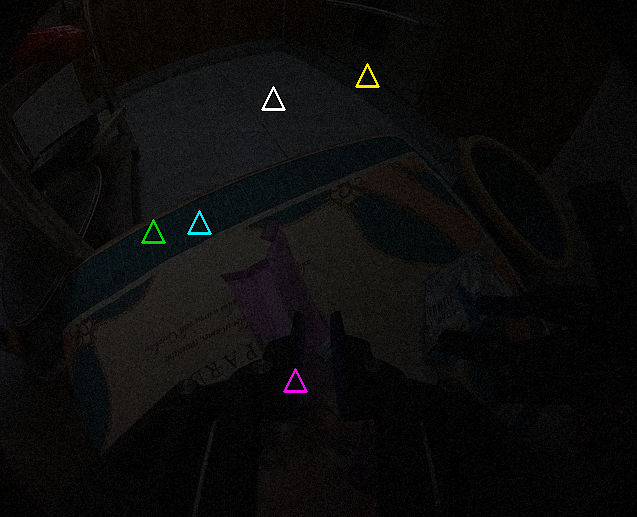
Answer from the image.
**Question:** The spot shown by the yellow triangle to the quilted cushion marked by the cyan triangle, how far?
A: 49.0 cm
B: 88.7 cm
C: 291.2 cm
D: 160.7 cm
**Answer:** B

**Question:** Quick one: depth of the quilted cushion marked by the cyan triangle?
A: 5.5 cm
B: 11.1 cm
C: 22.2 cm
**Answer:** C

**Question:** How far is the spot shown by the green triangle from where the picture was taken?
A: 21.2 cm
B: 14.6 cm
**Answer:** A

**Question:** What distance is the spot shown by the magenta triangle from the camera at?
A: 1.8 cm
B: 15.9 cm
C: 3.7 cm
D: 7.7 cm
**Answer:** D

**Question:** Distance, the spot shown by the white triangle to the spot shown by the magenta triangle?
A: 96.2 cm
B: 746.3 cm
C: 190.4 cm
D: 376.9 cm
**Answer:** A

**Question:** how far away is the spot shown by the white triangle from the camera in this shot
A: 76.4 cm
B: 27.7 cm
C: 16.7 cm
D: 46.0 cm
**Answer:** A

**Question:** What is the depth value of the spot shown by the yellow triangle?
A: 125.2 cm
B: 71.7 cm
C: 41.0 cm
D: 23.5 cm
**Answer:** B

